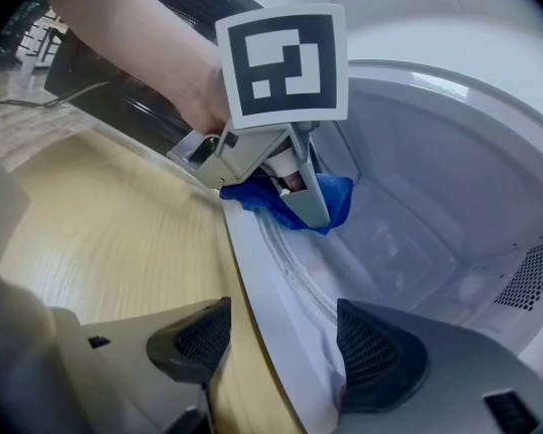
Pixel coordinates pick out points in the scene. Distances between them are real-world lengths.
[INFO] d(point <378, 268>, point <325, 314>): 24.6 centimeters
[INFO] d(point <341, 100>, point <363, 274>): 31.0 centimeters
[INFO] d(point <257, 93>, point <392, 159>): 25.7 centimeters
